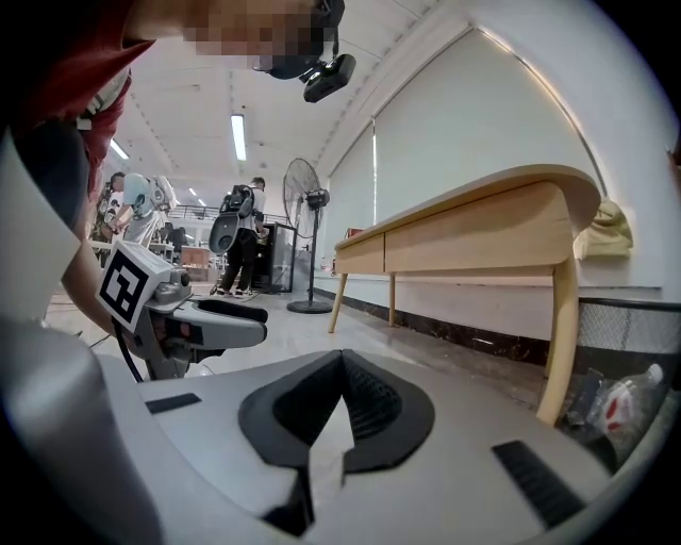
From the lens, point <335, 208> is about 2725 mm away.
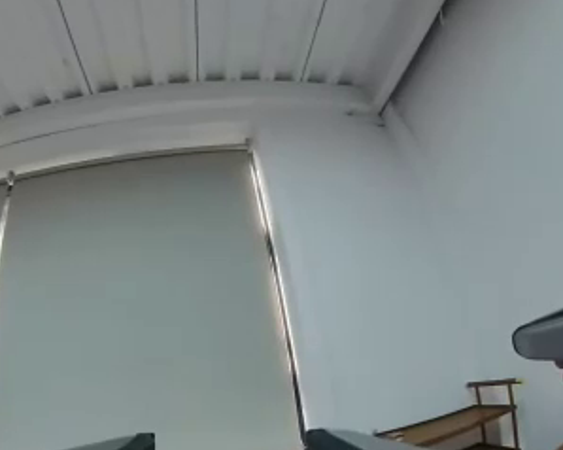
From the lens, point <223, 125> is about 1916 mm away.
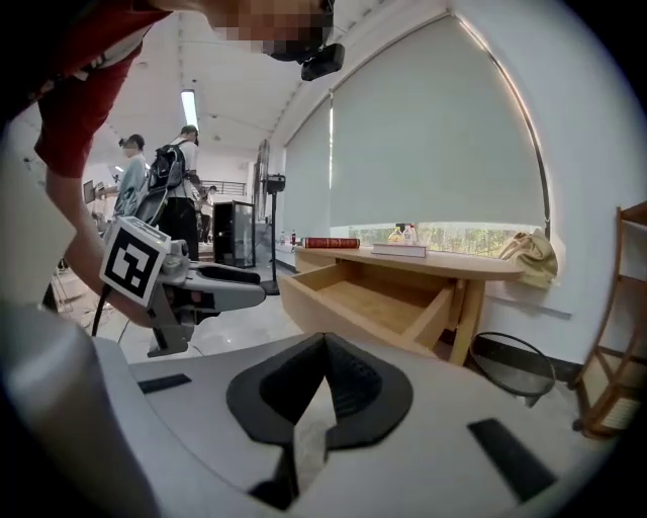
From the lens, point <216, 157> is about 2973 mm away.
